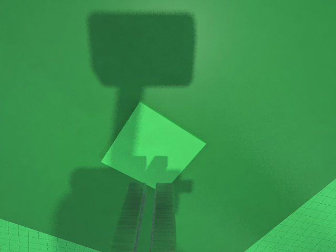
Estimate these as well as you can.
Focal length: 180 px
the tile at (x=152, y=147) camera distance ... 0.159 metres.
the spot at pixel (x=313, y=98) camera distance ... 0.149 metres.
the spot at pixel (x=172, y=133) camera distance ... 0.154 metres.
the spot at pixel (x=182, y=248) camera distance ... 0.226 metres.
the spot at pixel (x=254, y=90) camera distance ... 0.145 metres.
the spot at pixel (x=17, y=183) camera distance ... 0.175 metres.
